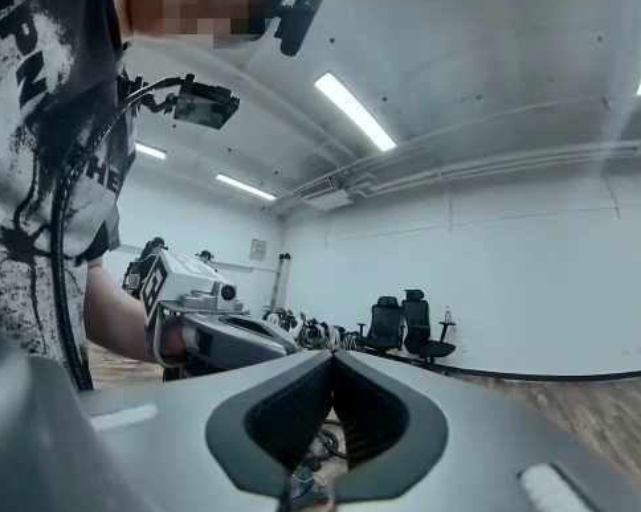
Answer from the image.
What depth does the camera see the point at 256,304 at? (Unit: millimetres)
Estimated at 5118 mm.
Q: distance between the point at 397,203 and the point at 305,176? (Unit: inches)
Close to 73.5 in.
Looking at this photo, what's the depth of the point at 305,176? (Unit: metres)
Its depth is about 3.809 m.
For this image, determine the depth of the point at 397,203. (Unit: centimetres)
It's 342.9 cm away.
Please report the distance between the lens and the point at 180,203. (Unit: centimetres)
Maybe 399.2 cm.
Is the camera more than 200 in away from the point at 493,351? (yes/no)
No.
